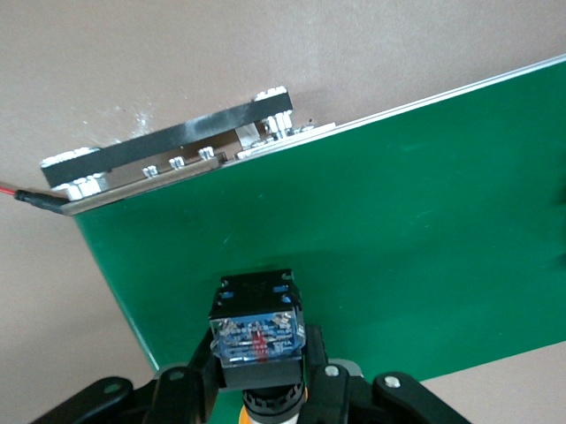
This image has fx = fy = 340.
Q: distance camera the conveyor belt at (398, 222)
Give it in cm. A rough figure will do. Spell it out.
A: seventeen centimetres
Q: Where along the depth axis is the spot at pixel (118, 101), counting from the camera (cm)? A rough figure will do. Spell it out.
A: twenty-one centimetres
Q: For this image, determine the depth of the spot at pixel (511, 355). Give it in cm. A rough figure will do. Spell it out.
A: nineteen centimetres
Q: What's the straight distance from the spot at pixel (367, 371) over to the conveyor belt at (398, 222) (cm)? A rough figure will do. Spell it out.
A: nine centimetres
